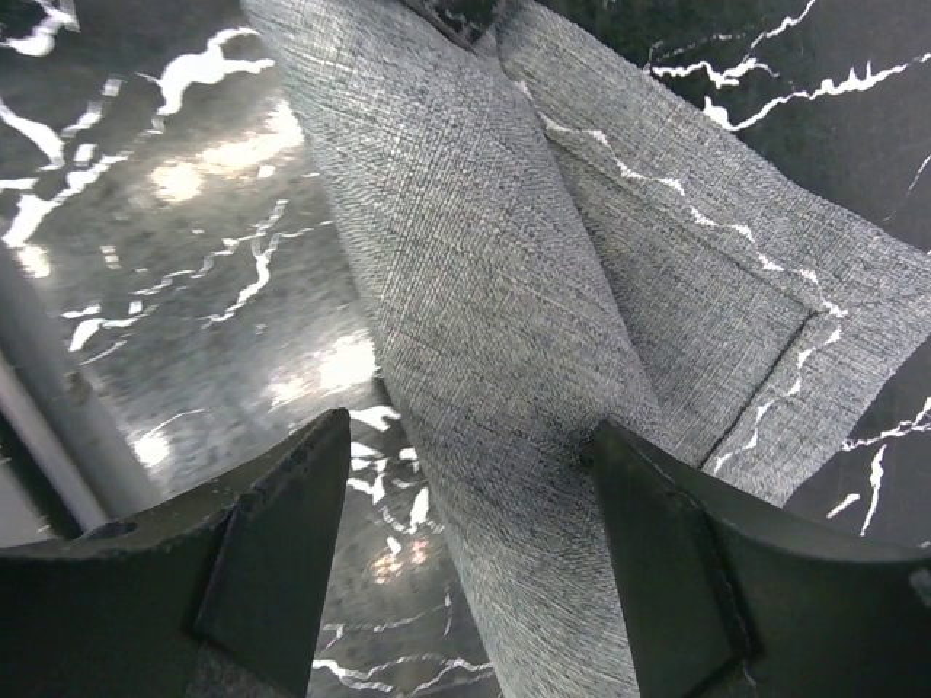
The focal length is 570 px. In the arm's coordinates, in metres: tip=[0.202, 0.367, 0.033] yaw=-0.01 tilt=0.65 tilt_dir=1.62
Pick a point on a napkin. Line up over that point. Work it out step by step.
Napkin: at (480, 320)
Going straight down, the gripper lands at: (464, 429)
Gap right in the picture ≈ 0.005 m
Gap up in the picture ≈ 0.029 m
Picture right, in the arm's axes = (cos(yaw), sin(yaw)) = (cos(-0.01), sin(-0.01)) = (1.000, -0.010)
Picture up, in the arm's axes = (-sin(yaw), cos(yaw)) = (0.010, 1.000)
Move = gap right × picture right + gap up × picture up = 0.005 × (1.000, -0.010) + 0.029 × (0.010, 1.000) = (0.005, 0.029) m
New position = tip + move = (0.202, 0.367) + (0.005, 0.029) = (0.207, 0.396) m
Length of the move = √(0.005² + 0.029²) = 0.029 m
Lined up to begin with (within 0.02 m)? 0.029 ≥ 0.02, so no
